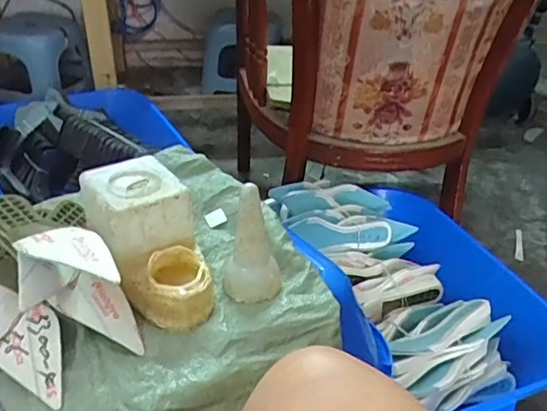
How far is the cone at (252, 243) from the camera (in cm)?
65.1
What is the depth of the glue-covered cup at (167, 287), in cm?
64.7
